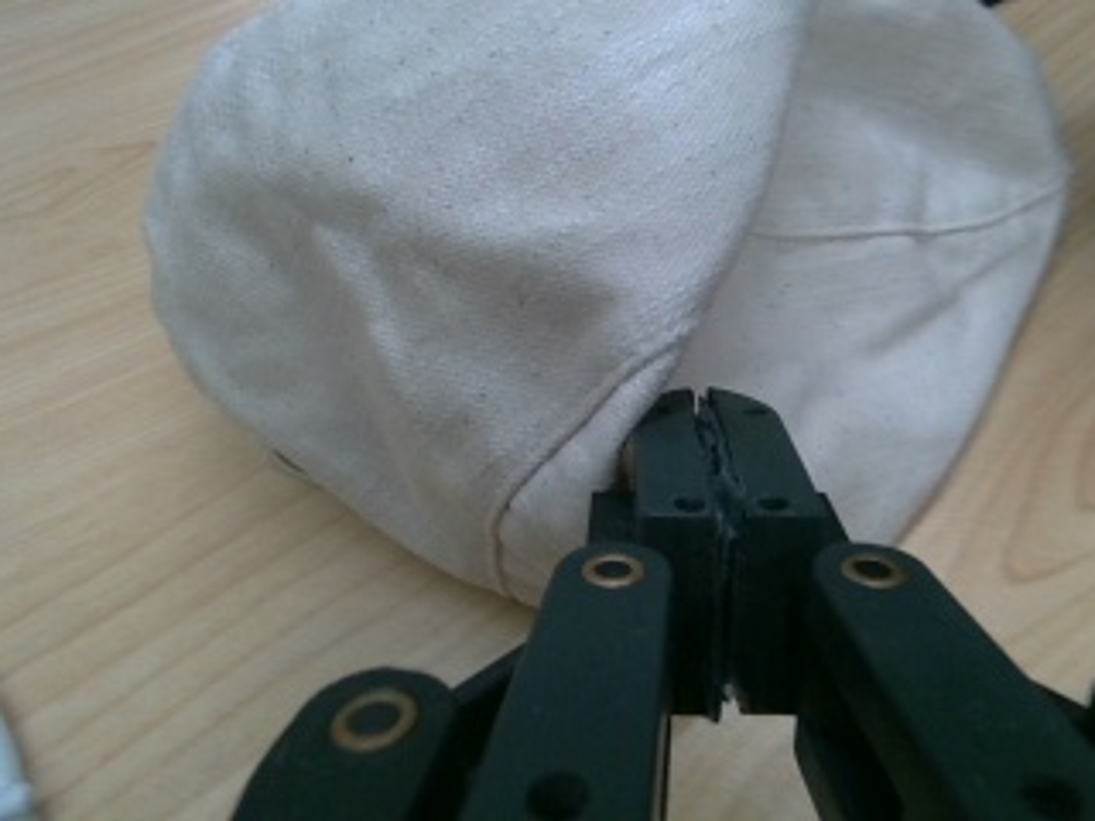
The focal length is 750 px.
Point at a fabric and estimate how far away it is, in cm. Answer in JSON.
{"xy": [518, 213], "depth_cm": 9.2}
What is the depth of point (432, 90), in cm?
9.6
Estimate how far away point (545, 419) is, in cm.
9.7
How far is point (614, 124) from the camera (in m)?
0.09
